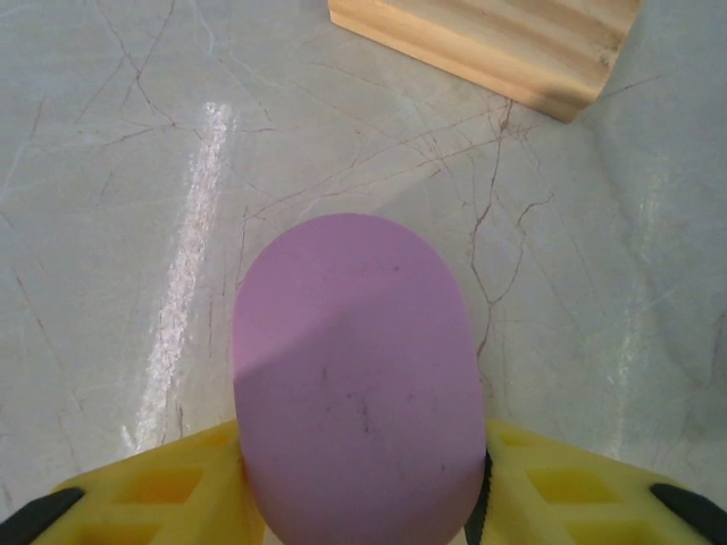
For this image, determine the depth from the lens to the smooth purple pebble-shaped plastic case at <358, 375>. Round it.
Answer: 3 inches
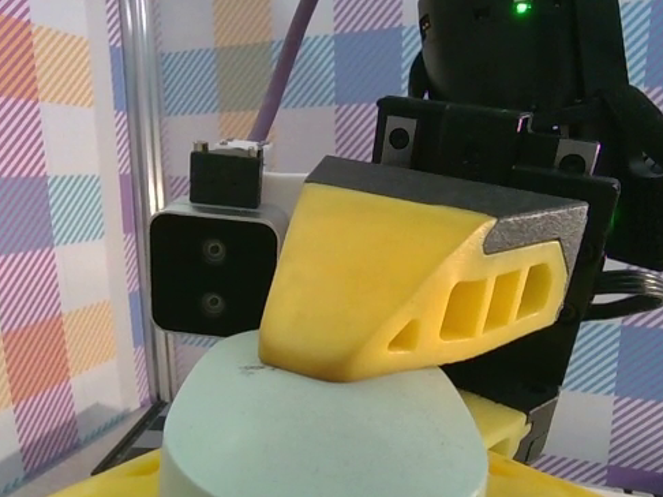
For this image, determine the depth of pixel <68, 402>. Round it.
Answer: 27 inches
